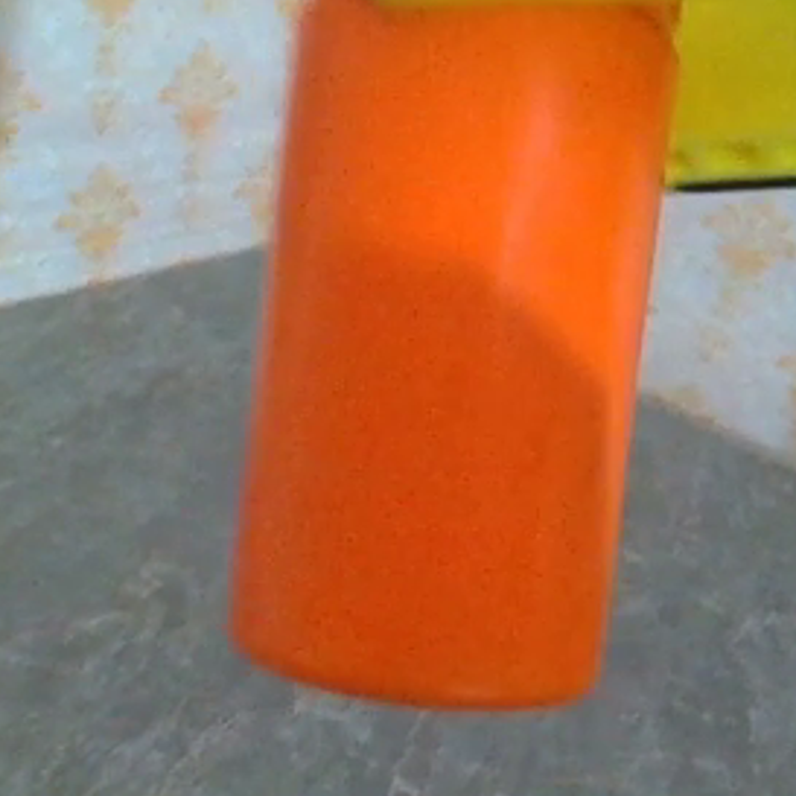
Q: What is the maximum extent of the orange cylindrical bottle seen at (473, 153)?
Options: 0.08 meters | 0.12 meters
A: 0.08 meters
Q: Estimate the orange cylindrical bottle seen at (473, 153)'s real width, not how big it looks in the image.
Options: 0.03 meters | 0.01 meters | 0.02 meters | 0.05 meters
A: 0.05 meters
